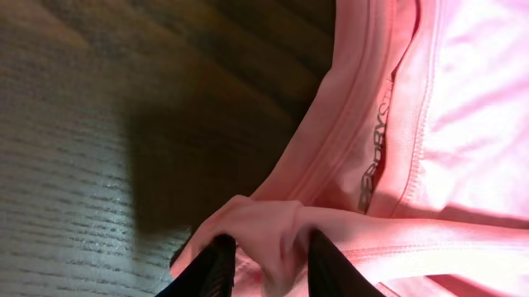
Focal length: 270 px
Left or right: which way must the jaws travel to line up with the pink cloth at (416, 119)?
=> right
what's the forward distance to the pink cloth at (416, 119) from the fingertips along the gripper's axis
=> 3.7cm
